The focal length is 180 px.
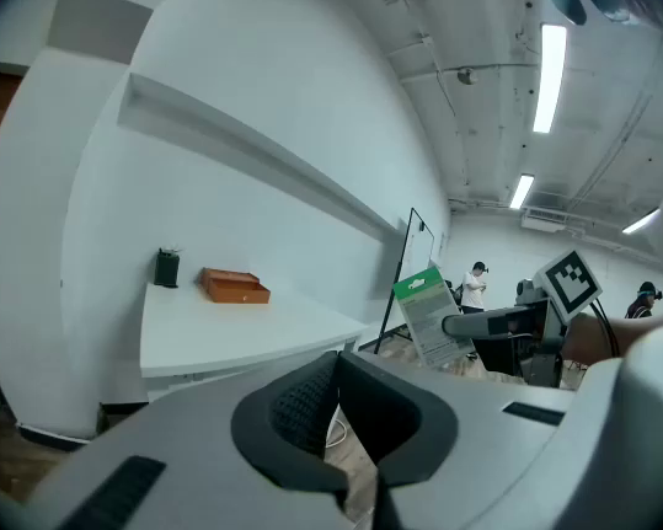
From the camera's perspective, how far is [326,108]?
42.05 inches

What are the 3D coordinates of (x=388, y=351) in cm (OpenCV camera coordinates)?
(94.5, 145.7, 288.7)

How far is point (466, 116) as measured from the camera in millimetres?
2084

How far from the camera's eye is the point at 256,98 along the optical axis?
724 mm

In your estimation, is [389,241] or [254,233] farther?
[389,241]

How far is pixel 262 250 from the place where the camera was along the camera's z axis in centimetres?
118.0

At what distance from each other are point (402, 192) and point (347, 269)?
1.269 metres

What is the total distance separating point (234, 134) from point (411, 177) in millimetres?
2307

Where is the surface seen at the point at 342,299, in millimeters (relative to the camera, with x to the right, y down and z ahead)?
(118, 373, 1977)

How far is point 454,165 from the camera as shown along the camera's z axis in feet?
10.489

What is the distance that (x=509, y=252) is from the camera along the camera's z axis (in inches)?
155.73

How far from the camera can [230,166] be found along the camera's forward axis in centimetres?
89.9

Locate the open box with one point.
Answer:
[235,287]

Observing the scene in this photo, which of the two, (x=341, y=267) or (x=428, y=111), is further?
(x=428, y=111)

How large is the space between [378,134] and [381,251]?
1419mm

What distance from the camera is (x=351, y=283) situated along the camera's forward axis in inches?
80.21

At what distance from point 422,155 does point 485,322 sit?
10.907ft

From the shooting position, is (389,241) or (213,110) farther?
(389,241)
